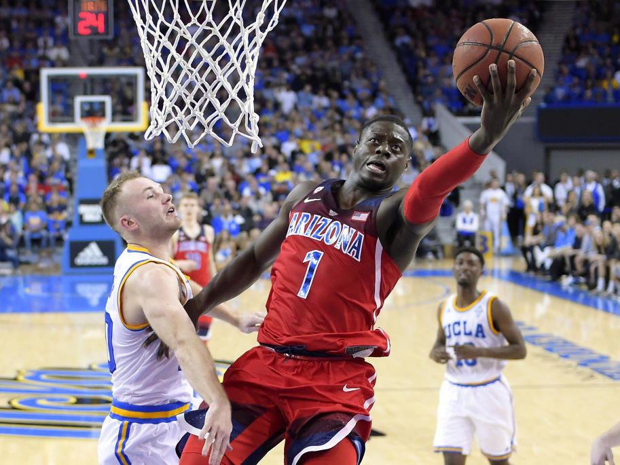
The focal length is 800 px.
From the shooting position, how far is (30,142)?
59.3 ft

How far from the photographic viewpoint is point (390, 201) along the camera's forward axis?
3.05 metres

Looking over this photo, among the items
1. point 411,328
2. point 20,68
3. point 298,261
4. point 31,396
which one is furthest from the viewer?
point 20,68

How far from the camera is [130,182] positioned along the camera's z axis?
11.8 feet

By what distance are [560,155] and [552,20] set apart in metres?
5.21

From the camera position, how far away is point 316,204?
10.5 feet

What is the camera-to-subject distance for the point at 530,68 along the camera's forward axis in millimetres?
2560

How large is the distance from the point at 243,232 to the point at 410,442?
9.89 meters

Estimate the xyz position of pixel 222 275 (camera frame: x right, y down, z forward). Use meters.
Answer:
(-0.37, 0.18, 3.38)

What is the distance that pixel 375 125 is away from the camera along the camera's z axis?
3170mm

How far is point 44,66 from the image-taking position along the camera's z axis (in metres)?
20.3

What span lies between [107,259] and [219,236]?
2080mm

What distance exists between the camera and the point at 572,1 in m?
26.0

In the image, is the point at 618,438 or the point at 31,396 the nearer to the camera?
the point at 618,438

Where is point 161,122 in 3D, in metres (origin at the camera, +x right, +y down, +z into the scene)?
(-0.78, -0.57, 4.18)

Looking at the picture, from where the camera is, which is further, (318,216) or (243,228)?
(243,228)

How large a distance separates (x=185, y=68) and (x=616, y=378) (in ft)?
18.1

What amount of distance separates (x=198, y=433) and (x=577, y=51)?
75.4 ft

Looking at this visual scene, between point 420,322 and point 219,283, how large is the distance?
7546 mm

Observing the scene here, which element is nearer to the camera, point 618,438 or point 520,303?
point 618,438

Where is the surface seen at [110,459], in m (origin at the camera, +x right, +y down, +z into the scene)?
(-0.88, 1.00, 3.52)

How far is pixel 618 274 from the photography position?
12392 mm

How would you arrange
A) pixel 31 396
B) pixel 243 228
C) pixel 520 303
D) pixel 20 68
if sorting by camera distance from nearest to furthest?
pixel 31 396, pixel 520 303, pixel 243 228, pixel 20 68
